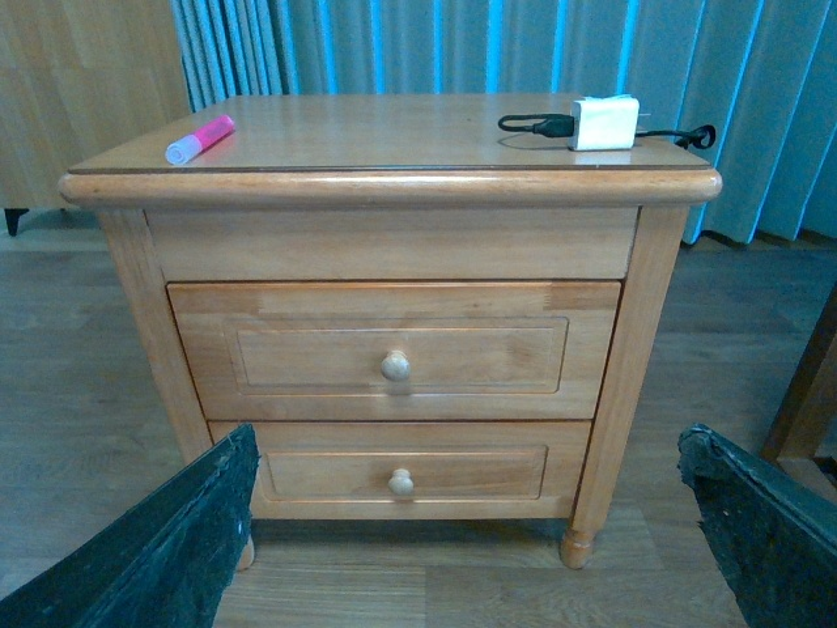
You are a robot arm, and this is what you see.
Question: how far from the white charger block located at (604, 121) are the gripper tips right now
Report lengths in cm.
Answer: The gap is 38.3 centimeters.

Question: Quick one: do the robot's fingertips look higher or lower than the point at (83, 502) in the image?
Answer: In the image, the robot's fingertips appear higher than the point at (83, 502).

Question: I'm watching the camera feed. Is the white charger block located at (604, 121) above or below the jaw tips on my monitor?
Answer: In the photo, the white charger block located at (604, 121) is above the jaw tips.

